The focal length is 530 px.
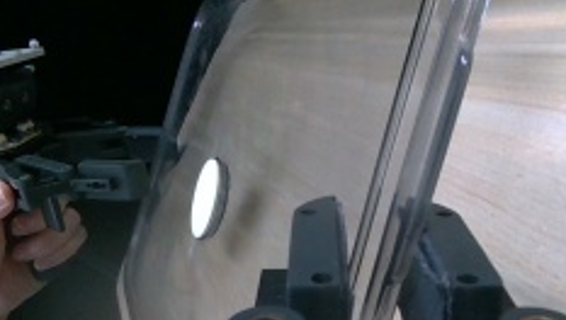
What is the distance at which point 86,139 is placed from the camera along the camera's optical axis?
38.3cm

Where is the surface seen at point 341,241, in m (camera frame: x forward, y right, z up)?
(0.087, 0.010, -0.014)

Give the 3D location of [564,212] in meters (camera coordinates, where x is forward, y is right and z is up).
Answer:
(0.103, 0.058, -0.011)

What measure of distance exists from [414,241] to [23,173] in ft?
1.033

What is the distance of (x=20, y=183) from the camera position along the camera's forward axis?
332 mm

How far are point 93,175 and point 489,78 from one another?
263 mm

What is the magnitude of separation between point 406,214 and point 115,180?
276 millimetres

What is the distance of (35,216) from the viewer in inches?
14.47

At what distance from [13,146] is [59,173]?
53mm

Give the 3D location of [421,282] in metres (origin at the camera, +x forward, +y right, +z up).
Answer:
(0.080, 0.022, -0.019)

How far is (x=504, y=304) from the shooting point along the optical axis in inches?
2.72

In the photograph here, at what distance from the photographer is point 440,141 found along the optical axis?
86mm

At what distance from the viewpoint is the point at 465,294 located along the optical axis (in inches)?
2.70

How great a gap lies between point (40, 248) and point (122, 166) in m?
0.104

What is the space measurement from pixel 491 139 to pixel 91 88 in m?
1.059

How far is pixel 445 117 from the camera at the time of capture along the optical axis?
86 mm

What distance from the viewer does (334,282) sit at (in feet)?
0.243

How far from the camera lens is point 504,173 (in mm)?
121
